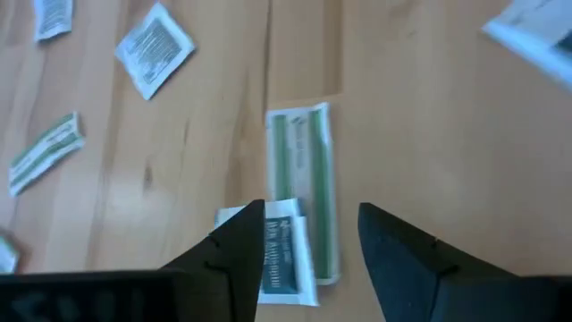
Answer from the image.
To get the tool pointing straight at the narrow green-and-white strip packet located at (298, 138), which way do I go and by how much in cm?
0.5 centimetres to the left; 1.5 centimetres up
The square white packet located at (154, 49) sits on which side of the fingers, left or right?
left
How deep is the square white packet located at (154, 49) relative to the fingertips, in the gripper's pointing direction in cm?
roughly 12.6 centimetres
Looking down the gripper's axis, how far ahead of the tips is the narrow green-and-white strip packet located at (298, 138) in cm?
roughly 5.3 centimetres
